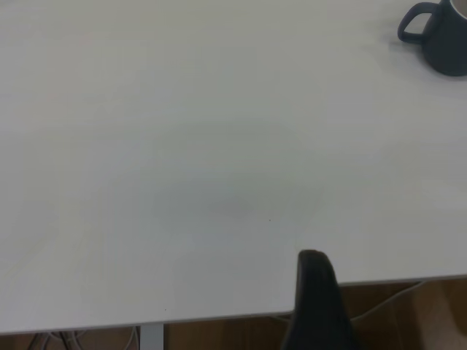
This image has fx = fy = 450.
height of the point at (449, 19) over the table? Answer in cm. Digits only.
9.3

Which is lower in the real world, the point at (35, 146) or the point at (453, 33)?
point at (35, 146)

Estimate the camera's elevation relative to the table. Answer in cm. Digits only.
46.3

